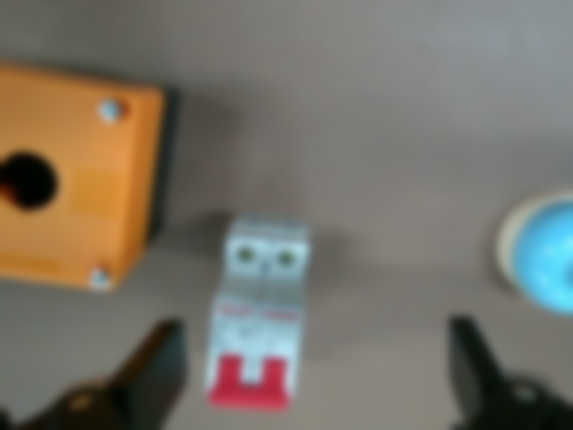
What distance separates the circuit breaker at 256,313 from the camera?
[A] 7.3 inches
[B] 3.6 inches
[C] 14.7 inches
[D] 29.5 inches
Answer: [A]
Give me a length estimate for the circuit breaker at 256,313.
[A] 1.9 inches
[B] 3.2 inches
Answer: [B]
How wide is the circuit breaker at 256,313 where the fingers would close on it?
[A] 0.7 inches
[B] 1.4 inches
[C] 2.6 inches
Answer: [B]
